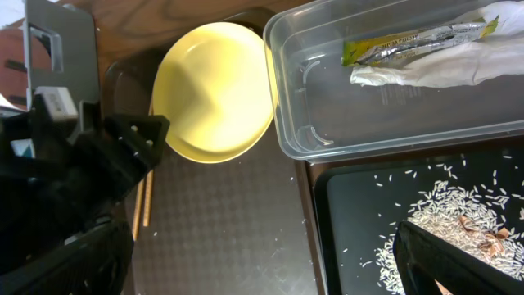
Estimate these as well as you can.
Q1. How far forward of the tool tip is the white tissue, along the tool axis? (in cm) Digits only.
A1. 19.0

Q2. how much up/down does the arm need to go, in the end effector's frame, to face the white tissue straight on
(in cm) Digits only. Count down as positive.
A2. -4.3

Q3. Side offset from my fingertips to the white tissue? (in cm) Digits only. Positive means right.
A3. +21.3

